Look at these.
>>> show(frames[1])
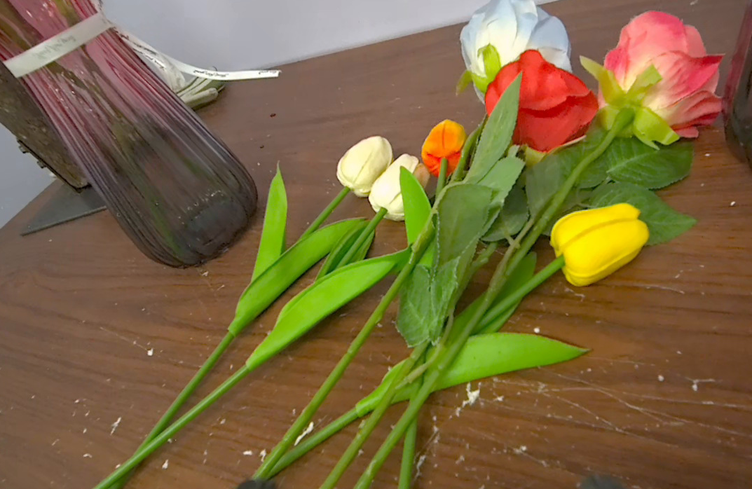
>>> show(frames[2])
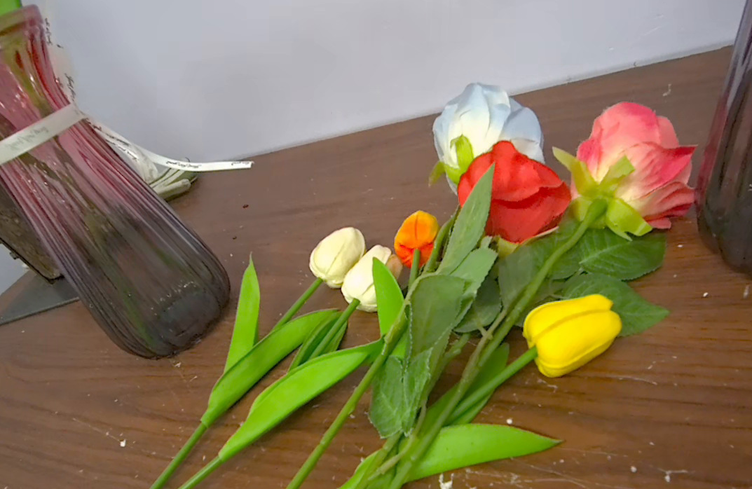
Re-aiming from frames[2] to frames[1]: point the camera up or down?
down

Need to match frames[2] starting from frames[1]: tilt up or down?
up

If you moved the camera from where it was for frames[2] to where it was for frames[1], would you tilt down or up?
down

